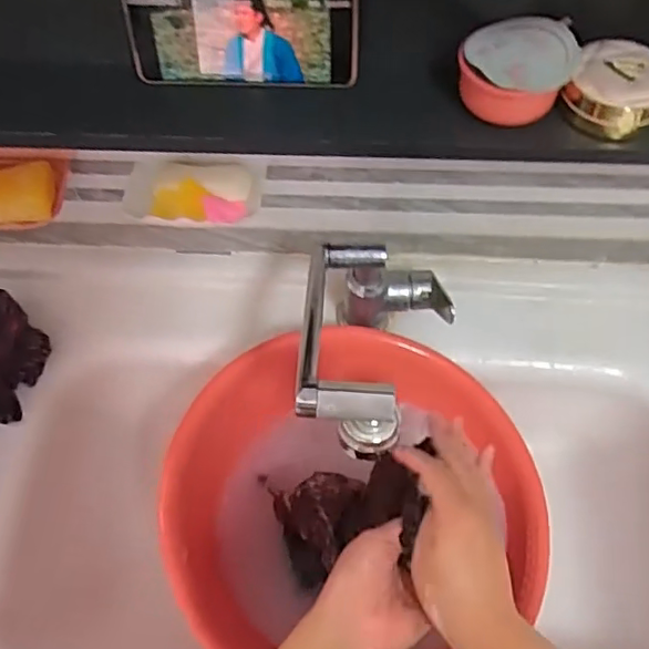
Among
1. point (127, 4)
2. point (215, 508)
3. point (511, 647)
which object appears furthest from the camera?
point (215, 508)

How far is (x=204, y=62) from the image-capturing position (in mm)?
501

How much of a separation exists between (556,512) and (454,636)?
0.377 m

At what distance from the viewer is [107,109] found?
89.7 cm

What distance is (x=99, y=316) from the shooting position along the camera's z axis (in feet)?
2.462

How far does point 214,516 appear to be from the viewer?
640mm

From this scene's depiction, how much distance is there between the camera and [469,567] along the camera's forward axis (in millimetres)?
422

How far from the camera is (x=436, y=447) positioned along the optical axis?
0.502 m

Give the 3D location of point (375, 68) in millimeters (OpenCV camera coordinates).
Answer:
(40, -201, 512)

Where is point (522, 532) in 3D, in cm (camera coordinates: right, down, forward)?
(19.7, 20.7, 65.0)

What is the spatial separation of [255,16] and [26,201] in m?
0.303

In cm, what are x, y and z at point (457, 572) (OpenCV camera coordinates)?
(8.6, 16.0, 42.1)

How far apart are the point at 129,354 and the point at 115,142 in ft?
1.059

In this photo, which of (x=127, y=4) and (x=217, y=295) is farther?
(x=217, y=295)

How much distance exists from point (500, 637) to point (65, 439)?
1.651ft

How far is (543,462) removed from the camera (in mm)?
779

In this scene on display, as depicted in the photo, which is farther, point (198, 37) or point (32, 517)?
point (32, 517)

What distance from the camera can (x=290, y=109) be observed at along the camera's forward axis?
529 mm

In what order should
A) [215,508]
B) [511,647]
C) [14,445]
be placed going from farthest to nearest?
[14,445] → [215,508] → [511,647]

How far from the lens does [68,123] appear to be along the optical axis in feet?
2.814

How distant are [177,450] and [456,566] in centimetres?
28.0

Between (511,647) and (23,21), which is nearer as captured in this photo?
(511,647)

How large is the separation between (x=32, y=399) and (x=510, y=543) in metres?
0.532
